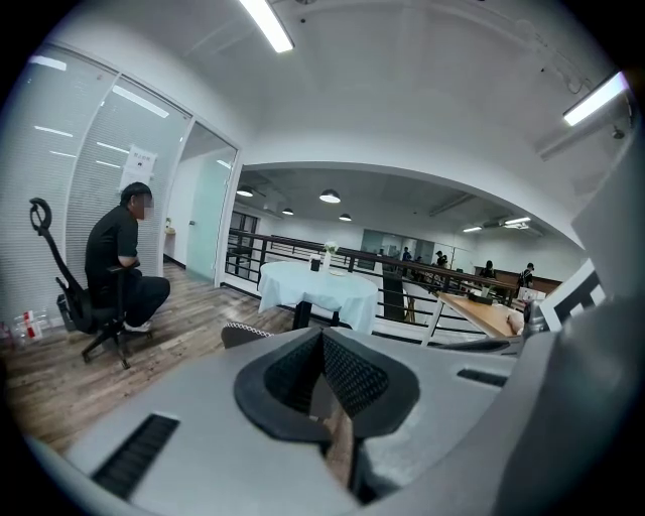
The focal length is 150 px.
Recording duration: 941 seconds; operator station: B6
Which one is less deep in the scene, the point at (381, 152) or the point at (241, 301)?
the point at (381, 152)
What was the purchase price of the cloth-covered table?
The price of the table cannot be determined from the photo.
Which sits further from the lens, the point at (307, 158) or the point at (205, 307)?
the point at (307, 158)
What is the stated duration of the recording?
941 seconds
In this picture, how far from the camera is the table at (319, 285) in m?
0.98 m
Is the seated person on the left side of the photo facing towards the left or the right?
The person is facing towards the right.
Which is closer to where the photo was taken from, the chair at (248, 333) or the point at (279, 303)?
the chair at (248, 333)
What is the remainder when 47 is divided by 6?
The remainder is 5.
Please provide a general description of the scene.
The photo shows an indoor, office-like space with a wood-look floor, frosted glass panels and bright ceiling lights. A person in dark clothing sits on a black office chair on the left, and a table covered with a pale cloth stands near a dark railing. Several other people are visible in the background beyond the railing, and grey and black equipment fills the foreground.
